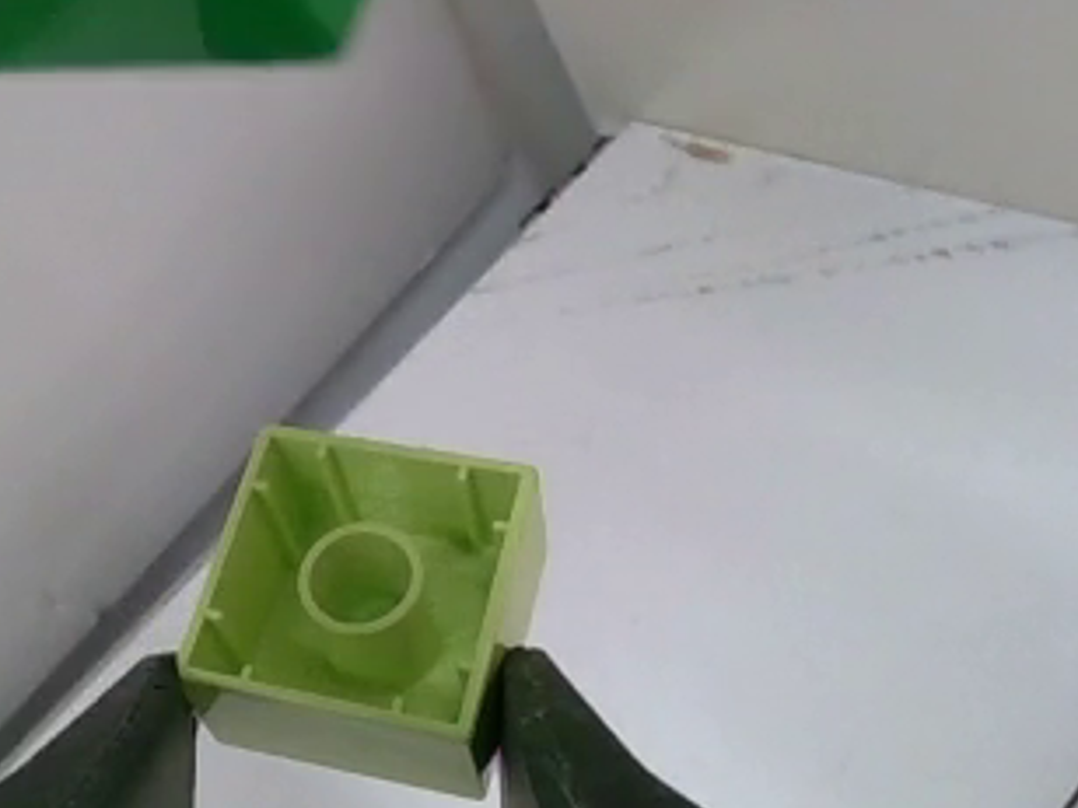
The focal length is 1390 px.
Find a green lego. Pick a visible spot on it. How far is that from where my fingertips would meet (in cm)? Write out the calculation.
Where the fingertips would meet: pixel (350, 682), depth ≈ 14.9 cm
Green lego: pixel (372, 582), depth ≈ 15.5 cm
Ahead = object depth − fingertip depth = 15.5 − 14.9 = 0.6 cm
Right of the fingertips ≈ 0.2 cm
Down from the fingertips ≈ -1.0 cm
Total distance = √(ahead² + right² + down²) = √(0.6² + 0.2² + (-1.0)²) = 1.2 cm
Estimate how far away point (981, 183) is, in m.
0.557
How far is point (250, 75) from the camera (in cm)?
68.2
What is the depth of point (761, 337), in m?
0.577
